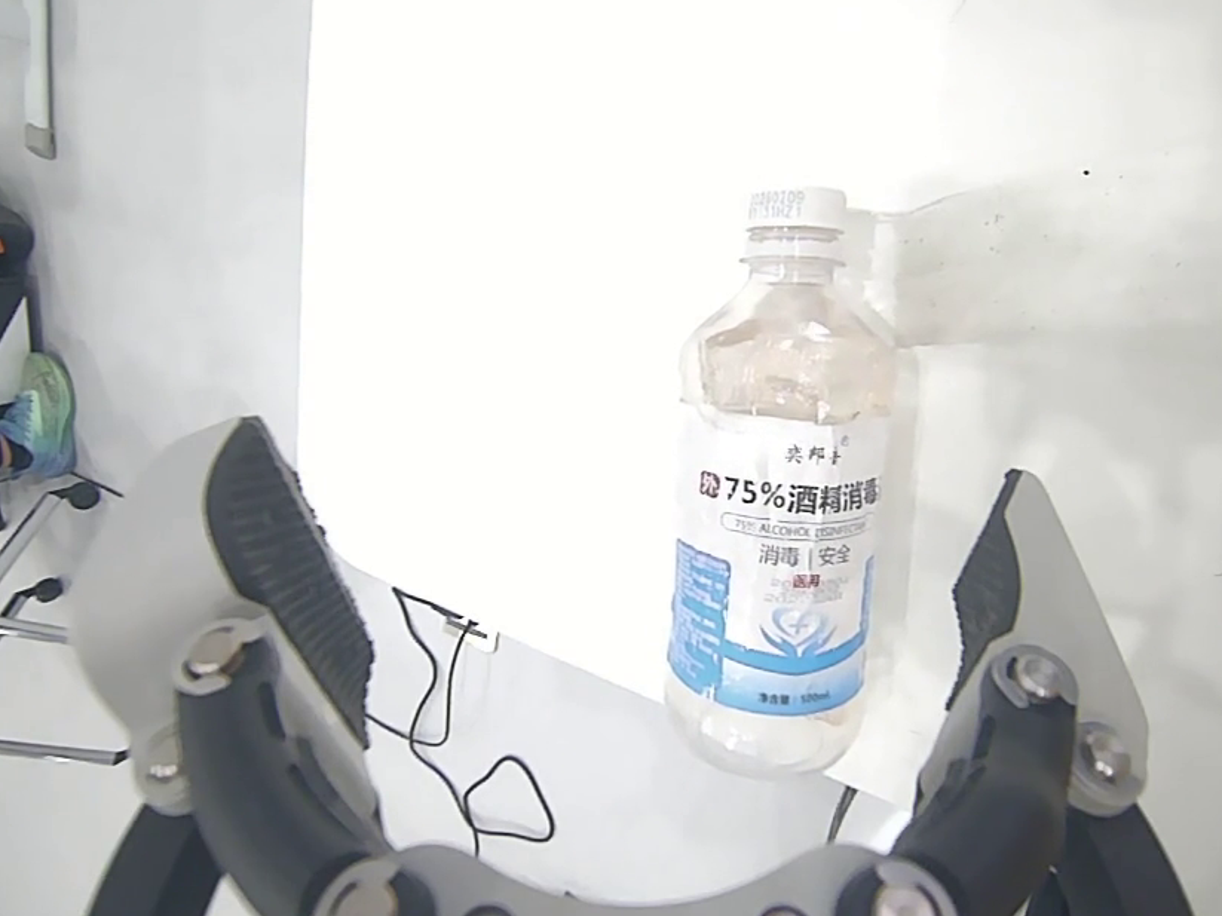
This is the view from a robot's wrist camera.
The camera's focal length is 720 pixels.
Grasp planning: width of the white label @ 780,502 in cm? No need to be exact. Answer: Around 6cm.
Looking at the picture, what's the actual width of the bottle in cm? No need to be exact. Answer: Around 6cm.
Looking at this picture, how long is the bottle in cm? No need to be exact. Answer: Around 17cm.
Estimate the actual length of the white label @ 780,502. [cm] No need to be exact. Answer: Around 9cm.
